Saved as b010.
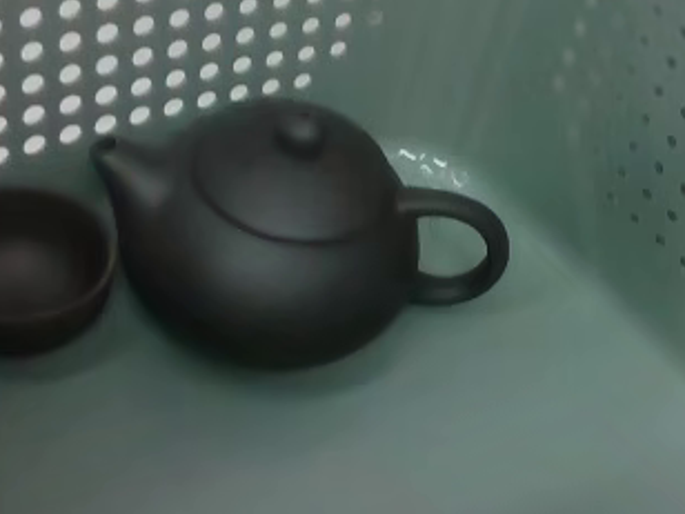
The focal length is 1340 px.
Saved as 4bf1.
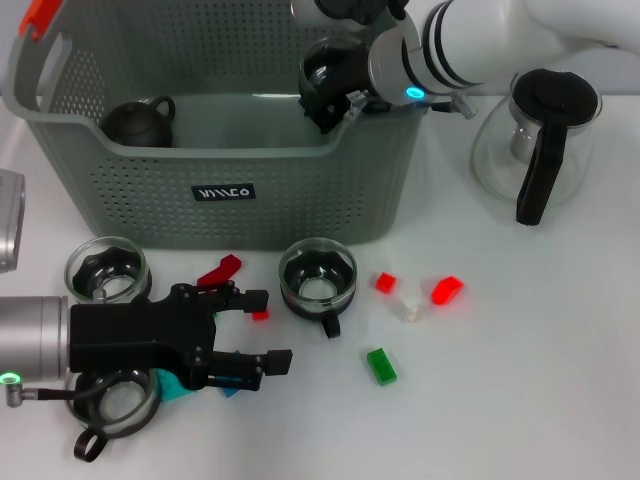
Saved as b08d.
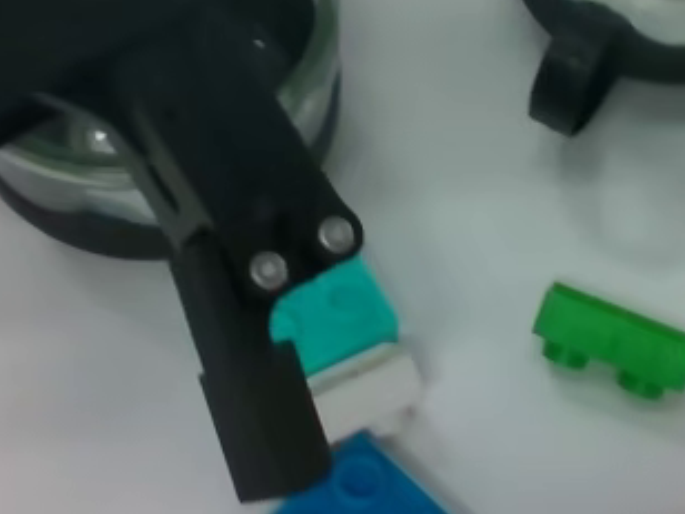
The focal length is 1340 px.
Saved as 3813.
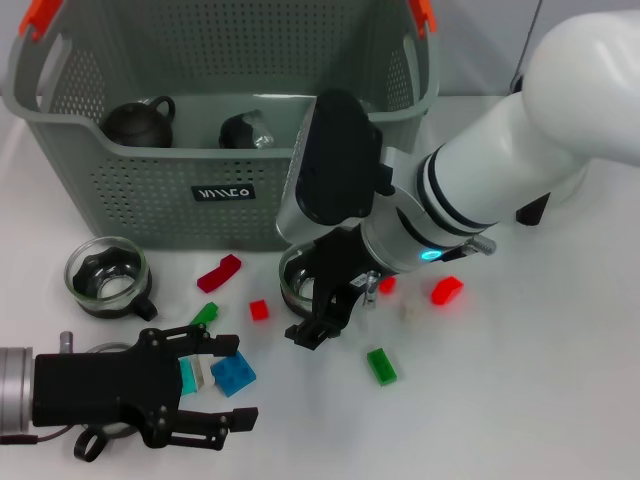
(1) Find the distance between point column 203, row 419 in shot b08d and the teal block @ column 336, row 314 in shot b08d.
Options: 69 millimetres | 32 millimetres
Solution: 32 millimetres
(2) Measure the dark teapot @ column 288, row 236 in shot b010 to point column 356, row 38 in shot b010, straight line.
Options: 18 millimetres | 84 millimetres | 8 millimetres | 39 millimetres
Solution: 84 millimetres
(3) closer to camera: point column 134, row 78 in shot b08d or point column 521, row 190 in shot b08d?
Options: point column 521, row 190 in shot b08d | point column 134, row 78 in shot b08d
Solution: point column 134, row 78 in shot b08d
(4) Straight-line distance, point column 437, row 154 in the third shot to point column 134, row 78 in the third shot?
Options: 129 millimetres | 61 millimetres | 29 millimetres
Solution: 129 millimetres
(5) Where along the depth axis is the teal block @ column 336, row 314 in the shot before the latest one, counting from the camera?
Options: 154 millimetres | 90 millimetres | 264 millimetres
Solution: 264 millimetres
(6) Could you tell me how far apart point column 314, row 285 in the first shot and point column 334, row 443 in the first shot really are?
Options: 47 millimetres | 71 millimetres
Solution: 47 millimetres
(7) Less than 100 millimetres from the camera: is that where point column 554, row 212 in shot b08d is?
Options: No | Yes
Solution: No
